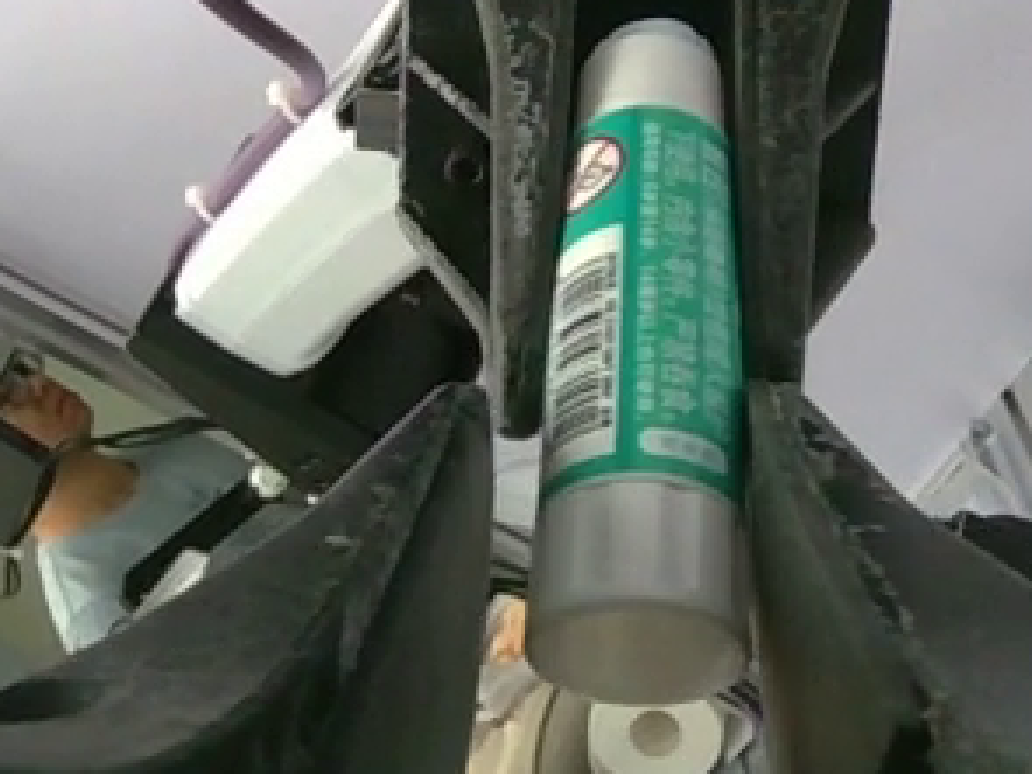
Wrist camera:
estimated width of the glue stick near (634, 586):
1.8 centimeters.
